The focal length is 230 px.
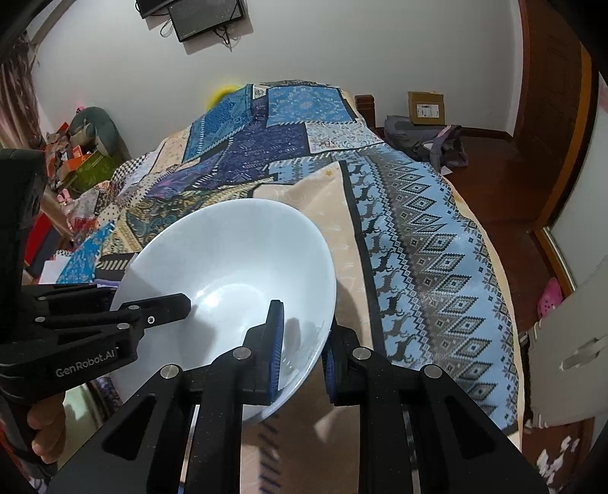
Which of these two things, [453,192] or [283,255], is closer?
[283,255]

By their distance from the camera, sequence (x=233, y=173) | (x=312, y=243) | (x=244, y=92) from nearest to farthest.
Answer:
(x=312, y=243), (x=233, y=173), (x=244, y=92)

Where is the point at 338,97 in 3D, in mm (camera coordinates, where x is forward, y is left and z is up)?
(518, -108, 409)

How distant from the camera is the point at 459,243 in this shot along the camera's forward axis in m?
0.13

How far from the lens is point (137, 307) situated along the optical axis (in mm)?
116

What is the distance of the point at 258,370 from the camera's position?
0.231ft

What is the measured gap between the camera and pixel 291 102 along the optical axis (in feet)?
1.67

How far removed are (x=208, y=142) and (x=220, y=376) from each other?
65.5cm

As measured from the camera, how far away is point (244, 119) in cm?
52.3

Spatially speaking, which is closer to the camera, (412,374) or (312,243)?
(412,374)

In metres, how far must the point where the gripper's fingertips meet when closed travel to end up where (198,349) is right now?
0.07

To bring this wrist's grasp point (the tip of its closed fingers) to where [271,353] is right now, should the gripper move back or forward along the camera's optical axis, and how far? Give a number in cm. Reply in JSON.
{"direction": "back", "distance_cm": 5.2}

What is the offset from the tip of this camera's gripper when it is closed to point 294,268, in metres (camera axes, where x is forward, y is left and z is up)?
(0.007, 0.003, 0.027)

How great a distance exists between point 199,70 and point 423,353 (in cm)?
160.0

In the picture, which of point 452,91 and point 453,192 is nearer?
point 453,192

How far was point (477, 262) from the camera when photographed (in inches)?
4.64

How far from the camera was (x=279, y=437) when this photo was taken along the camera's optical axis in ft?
0.34

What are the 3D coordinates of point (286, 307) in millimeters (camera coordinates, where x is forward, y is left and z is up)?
(138, 7, -33)

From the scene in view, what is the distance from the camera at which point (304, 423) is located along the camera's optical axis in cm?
10.7

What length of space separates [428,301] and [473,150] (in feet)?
5.75

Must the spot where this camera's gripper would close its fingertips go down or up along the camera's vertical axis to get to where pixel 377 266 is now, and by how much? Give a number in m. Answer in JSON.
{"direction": "up", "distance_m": 0.026}

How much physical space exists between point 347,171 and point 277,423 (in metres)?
0.21

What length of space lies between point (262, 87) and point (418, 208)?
0.61 metres

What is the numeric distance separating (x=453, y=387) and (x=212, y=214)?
168 mm

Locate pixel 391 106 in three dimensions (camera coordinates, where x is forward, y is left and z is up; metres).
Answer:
(1.226, -0.610, 0.944)

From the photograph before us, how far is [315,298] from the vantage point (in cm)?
10.9

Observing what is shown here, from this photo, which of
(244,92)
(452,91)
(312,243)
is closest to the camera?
(312,243)
